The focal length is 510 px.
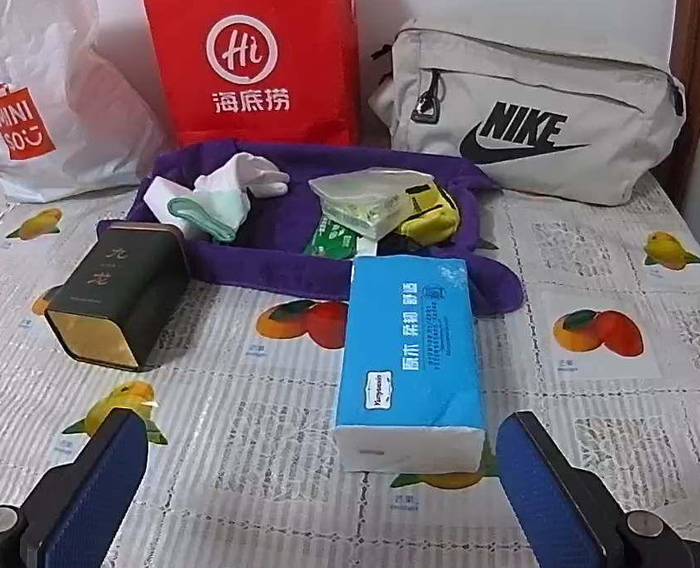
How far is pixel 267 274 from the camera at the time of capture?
44.1 cm

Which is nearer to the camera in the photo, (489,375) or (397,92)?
(489,375)

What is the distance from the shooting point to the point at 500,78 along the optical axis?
512 mm

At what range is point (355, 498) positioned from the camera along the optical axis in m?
0.301

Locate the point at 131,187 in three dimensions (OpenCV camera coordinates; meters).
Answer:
(-0.280, -0.124, 0.609)

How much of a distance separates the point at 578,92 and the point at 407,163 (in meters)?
0.213

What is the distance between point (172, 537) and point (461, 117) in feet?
1.592

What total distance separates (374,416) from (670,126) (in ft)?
1.766

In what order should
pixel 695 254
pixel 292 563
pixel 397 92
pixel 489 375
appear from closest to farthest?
pixel 292 563 < pixel 489 375 < pixel 695 254 < pixel 397 92

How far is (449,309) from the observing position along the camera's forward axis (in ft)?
1.122

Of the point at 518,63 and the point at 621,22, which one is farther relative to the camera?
the point at 621,22

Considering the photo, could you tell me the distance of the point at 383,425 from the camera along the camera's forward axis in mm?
281

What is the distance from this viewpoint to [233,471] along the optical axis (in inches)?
12.47

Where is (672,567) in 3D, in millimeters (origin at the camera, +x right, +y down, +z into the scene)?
(54, 47, 63)

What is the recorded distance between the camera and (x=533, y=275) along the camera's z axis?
450mm

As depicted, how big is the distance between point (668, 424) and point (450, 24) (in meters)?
0.462

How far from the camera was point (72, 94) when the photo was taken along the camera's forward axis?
487 millimetres

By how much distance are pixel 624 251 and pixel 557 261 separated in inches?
3.24

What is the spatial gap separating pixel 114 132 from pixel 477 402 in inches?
20.14

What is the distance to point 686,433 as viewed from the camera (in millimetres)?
314

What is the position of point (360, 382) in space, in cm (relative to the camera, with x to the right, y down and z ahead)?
(0.6, 5.9, 30.2)

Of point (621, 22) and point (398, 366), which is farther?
point (621, 22)

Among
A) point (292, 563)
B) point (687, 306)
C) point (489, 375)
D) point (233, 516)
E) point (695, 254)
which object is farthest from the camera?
point (695, 254)
